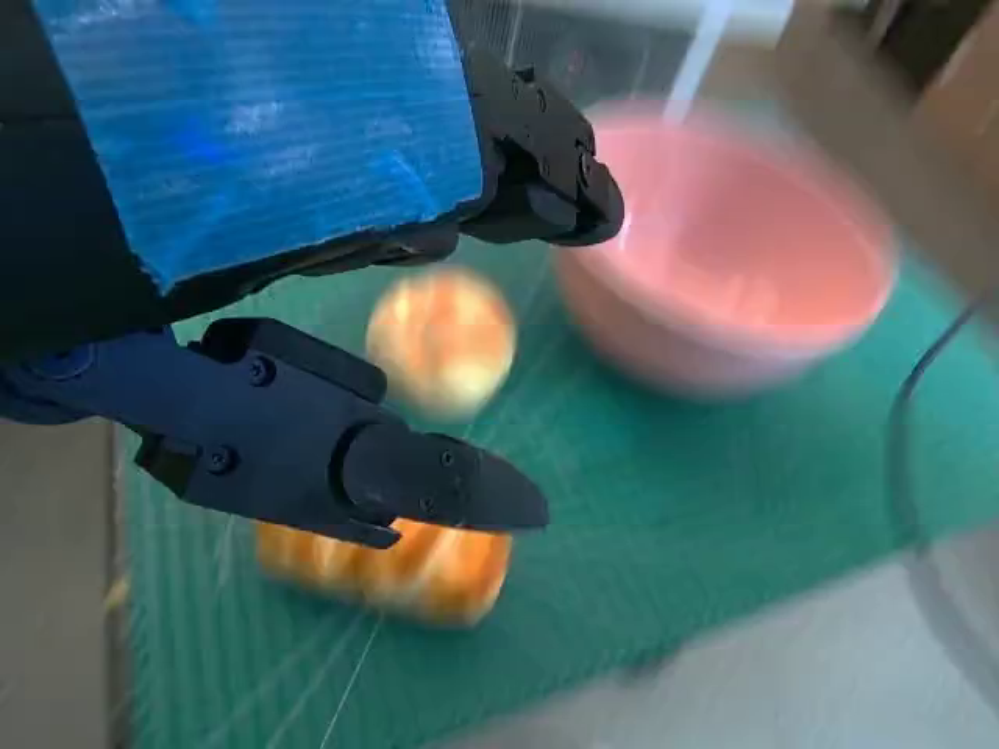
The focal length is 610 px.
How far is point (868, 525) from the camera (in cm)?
33.8
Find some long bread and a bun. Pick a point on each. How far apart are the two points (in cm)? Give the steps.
Long bread: at (392, 570), depth ≈ 23.6 cm
Bun: at (439, 339), depth ≈ 30.4 cm
Difference across the image ≈ 9.4 cm
Depth difference = 30.4 - 23.6 = 6.8 cm
Total distance = √(difference across the image² + depth difference²) = √(9.4² + 6.8²) = 11.6 cm
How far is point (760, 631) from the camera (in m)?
0.29
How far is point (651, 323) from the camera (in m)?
0.31
